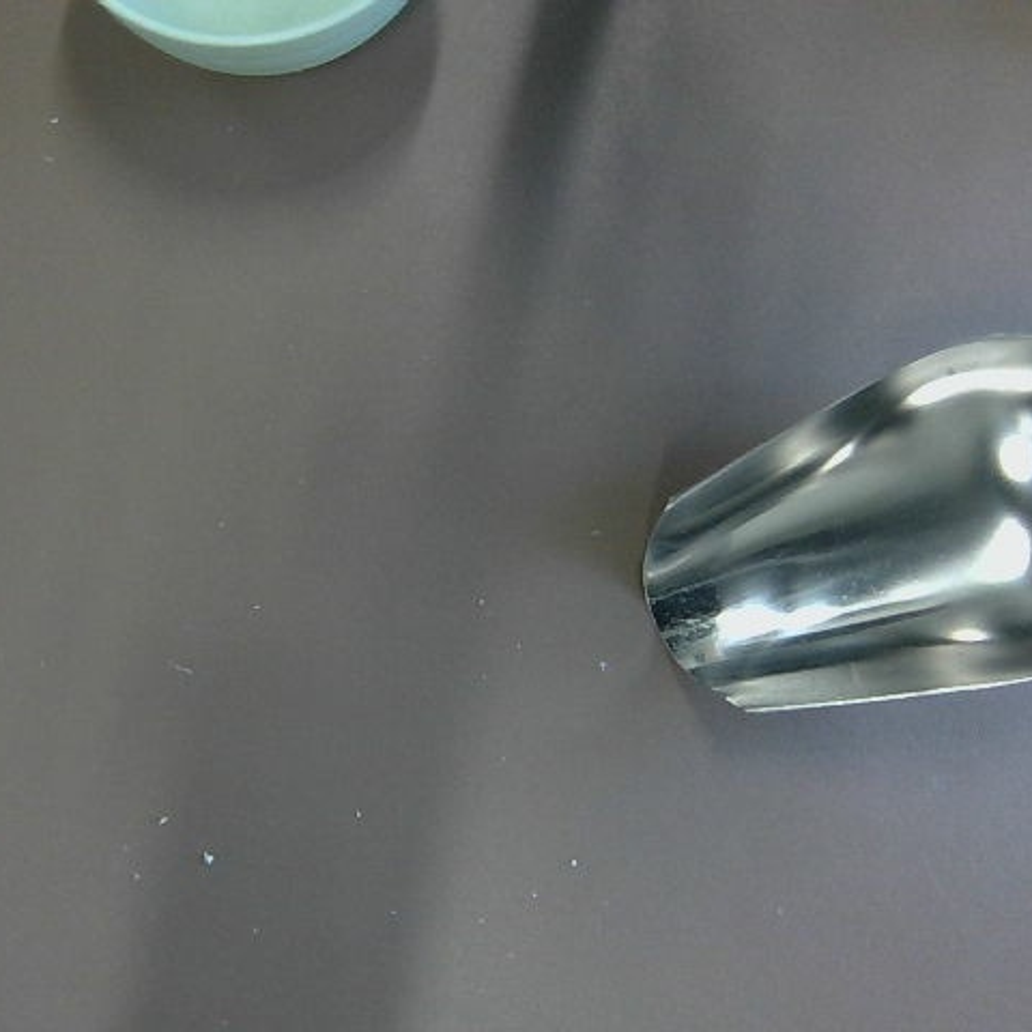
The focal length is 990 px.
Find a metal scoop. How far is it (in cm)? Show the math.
Position in the image: (880, 553)
Edges: (849, 396), (887, 697)
Span in the image = √((887 − 849)² + (697 − 396)²) = 303 px
Actual span ≈ 9.0 cm
Depth = focal length × actual span ÷ span in the image = 990 × 9.0 ÷ 303 = 29.4 cm
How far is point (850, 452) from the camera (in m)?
0.298
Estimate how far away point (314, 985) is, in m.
0.319
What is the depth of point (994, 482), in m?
0.289
